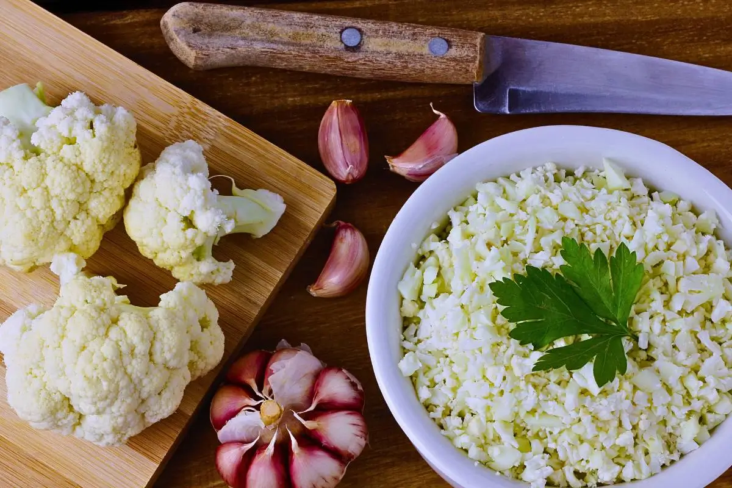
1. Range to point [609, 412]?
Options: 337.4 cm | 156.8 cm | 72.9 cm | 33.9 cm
33.9 cm
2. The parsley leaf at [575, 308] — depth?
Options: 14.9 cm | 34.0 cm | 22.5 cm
34.0 cm
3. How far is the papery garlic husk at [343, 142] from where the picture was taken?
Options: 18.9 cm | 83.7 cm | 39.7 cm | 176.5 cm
39.7 cm
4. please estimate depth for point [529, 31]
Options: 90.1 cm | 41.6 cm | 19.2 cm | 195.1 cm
41.6 cm
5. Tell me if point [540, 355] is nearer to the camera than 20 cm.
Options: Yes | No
No
